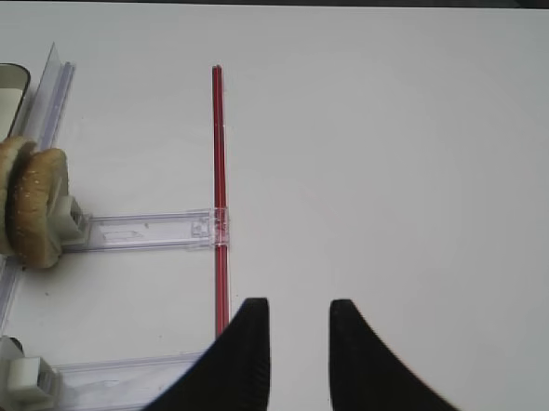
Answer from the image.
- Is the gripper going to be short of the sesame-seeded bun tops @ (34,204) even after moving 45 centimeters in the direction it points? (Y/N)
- N
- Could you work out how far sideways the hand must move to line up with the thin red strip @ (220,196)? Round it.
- 7 centimeters left, more or less.
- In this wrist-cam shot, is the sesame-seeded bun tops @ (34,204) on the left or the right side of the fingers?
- Left for the sesame-seeded bun tops @ (34,204).
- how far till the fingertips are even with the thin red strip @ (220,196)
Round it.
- 30 centimeters.
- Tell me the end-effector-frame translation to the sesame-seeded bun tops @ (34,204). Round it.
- The gripper should go 18 centimeters left, 4 centimeters down and 19 centimeters forward.
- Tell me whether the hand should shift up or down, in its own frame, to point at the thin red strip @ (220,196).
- To aim directly at the thin red strip @ (220,196), the end effector must shift, in its own frame, down.
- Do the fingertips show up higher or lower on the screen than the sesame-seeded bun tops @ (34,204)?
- In the picture, the fingertips appear lower than the sesame-seeded bun tops @ (34,204).
